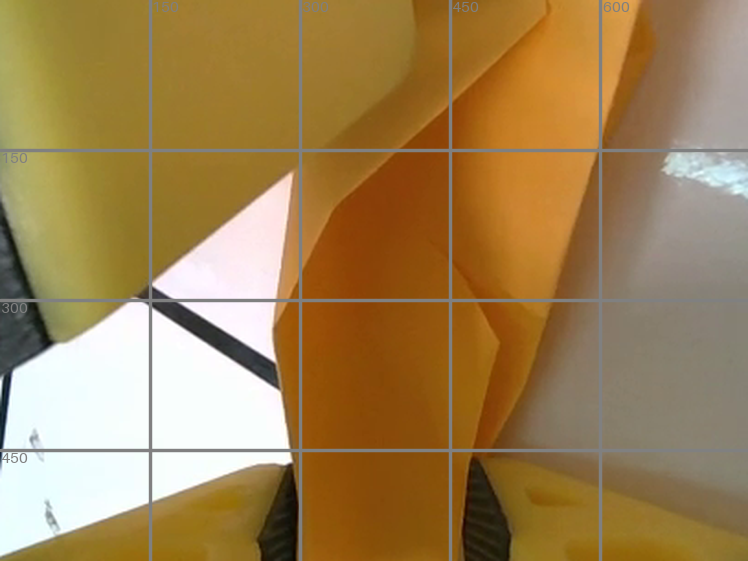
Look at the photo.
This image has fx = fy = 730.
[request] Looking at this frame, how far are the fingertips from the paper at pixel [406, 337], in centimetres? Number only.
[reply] 2.1
